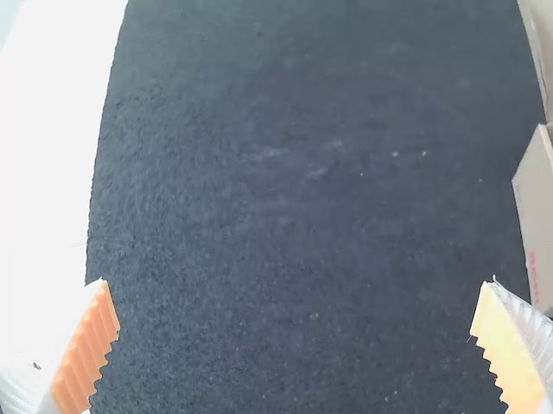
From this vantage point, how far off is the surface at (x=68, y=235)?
0.428 m

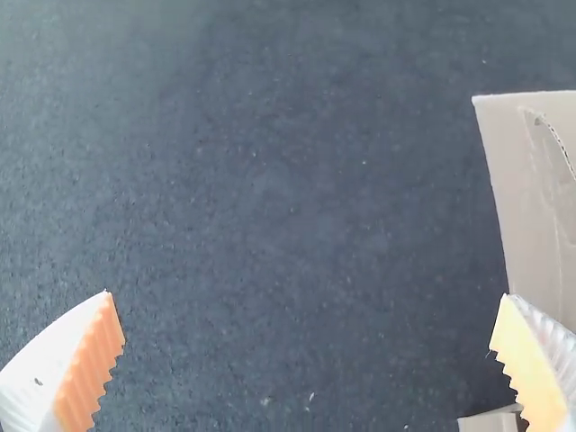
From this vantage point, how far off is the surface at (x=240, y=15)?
0.393 m

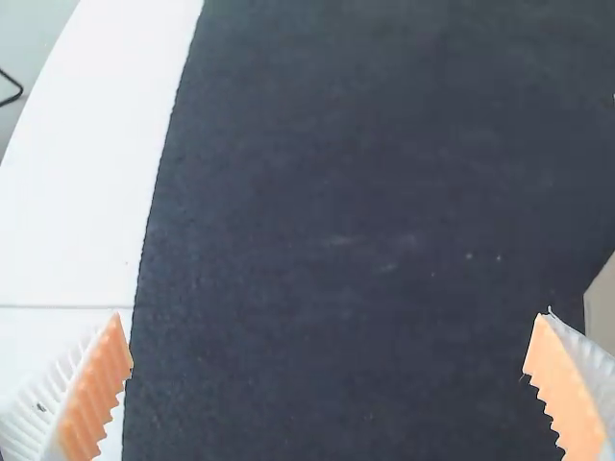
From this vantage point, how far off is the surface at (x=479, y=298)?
0.415 m

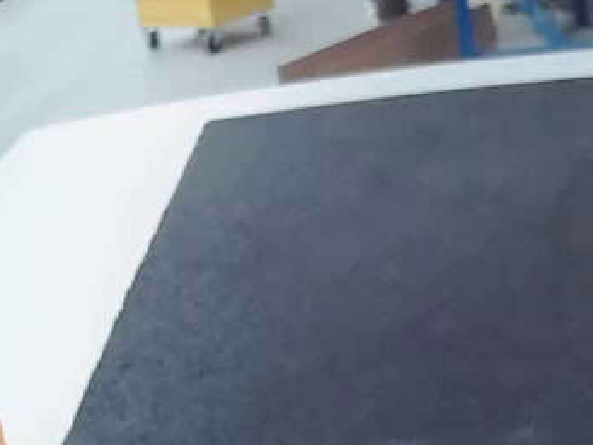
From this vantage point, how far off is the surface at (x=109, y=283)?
0.672 m

